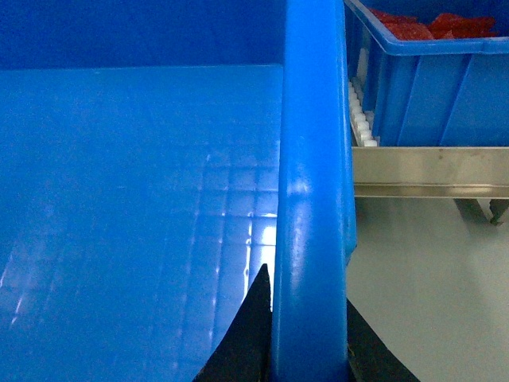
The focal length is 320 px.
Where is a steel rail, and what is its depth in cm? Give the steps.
Pixel: (430, 170)
Endpoints: (430, 197), (431, 147)
Size in pixels = sqrt((431 - 430)^2 + (197 - 147)^2) = 50 px
True size: about 8.7 cm
Distance from the camera = focal length * true size / size in pixels = 320 * 8.7 / 50 = 55.7 cm
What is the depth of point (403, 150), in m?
0.53
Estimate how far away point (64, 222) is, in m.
0.26
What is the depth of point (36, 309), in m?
0.23
